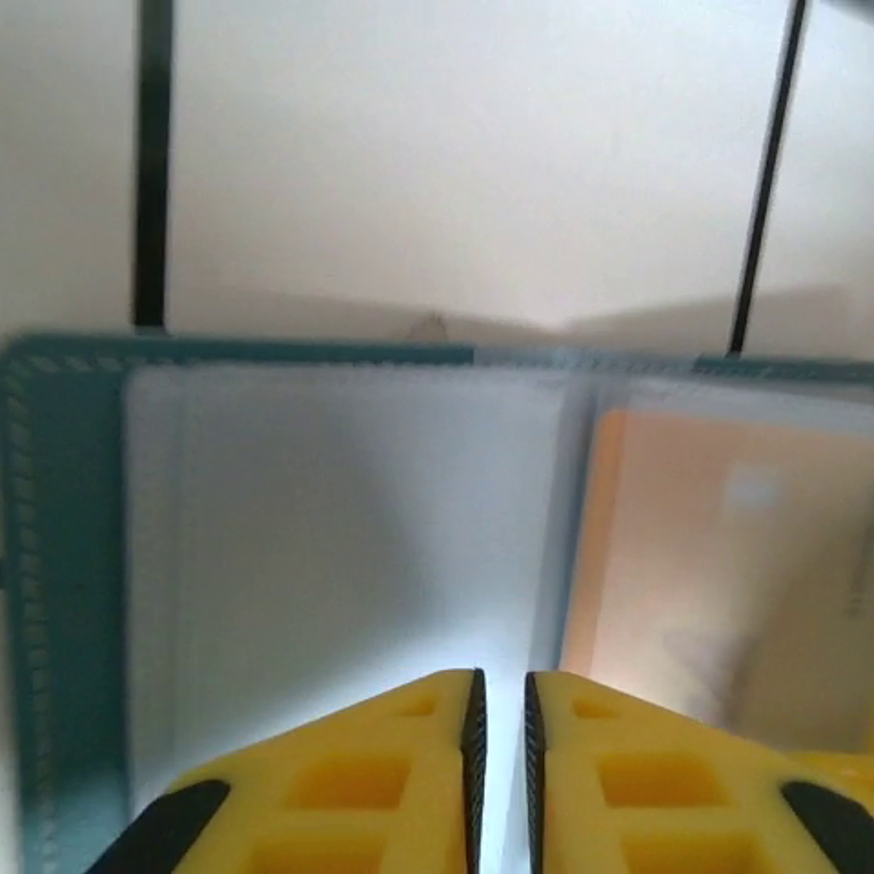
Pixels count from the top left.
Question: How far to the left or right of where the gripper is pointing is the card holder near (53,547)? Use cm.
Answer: Left by 5 centimetres.

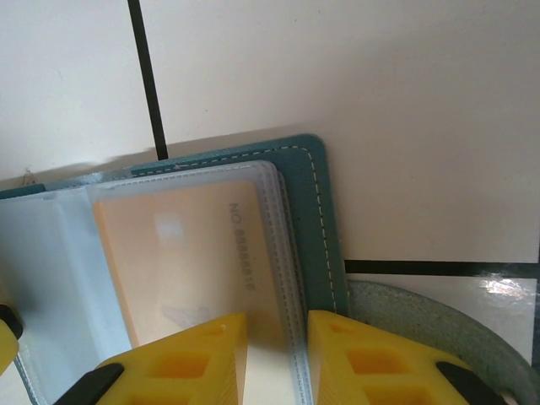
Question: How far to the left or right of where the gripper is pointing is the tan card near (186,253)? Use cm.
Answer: Left by 3 centimetres.

